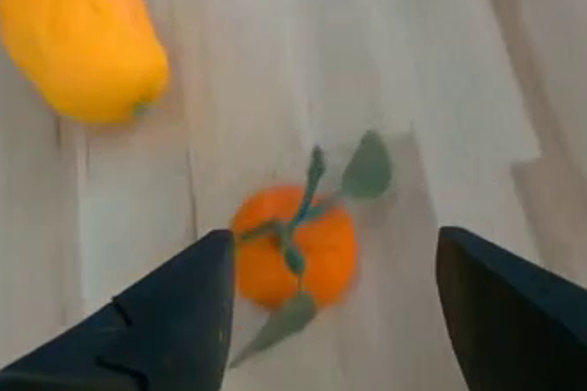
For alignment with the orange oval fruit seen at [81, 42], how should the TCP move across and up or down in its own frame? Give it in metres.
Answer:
Shift 0.086 m left and 0.024 m up.
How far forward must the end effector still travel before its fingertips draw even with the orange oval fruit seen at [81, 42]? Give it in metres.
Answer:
It's 0.107 m.
